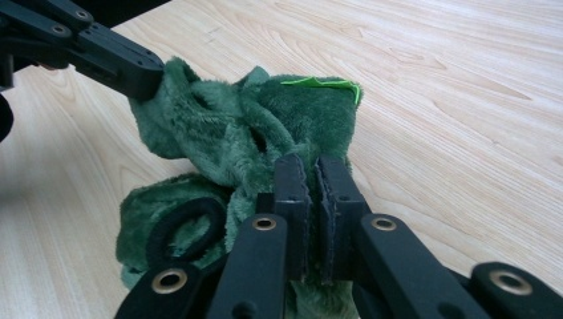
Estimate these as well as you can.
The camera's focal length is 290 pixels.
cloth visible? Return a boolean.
True
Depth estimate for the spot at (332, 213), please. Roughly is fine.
8 centimetres
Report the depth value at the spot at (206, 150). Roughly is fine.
15 centimetres
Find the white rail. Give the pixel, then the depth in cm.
Can't see any white rail
